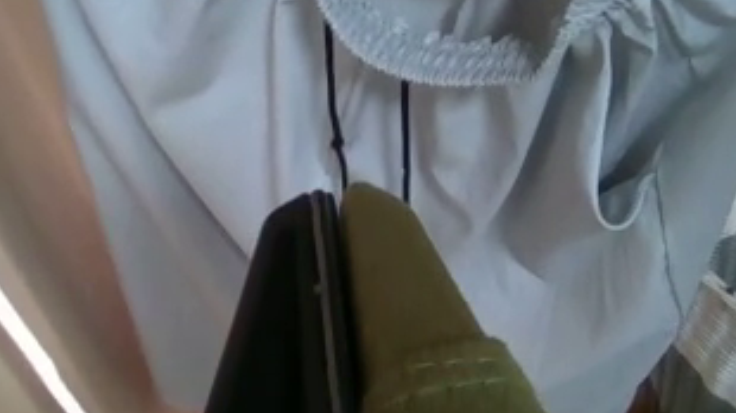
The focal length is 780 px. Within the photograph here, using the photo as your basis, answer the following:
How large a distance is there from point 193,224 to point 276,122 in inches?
5.95

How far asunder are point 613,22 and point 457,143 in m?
0.13

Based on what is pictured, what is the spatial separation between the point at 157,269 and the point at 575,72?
1.445ft

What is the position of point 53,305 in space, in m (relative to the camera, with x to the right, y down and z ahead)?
(-0.298, 0.093, 0.710)

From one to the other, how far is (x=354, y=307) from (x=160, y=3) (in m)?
0.40

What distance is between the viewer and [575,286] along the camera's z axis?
1.825 feet

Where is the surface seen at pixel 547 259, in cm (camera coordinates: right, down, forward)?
(11.9, 3.7, 55.2)

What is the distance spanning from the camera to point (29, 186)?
64.5 centimetres

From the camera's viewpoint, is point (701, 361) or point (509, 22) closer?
point (509, 22)

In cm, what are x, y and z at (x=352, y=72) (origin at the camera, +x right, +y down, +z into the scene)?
(-1.1, -7.7, 45.9)

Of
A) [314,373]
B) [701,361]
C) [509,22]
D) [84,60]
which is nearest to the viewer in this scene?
[314,373]

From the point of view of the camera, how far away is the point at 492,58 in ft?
1.33

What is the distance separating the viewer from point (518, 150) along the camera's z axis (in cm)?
46.9

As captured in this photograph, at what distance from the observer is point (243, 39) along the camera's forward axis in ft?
1.59

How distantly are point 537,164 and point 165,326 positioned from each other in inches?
18.26

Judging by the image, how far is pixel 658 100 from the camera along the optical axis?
0.44 meters

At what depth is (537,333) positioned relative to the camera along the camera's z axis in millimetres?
597

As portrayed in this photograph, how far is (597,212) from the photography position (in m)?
0.43

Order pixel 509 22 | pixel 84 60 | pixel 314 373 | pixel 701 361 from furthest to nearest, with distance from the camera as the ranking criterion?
pixel 701 361
pixel 84 60
pixel 509 22
pixel 314 373

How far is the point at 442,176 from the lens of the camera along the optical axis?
519 millimetres

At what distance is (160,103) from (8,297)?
0.29 meters

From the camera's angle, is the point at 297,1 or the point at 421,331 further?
the point at 297,1

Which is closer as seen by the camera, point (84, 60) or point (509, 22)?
point (509, 22)
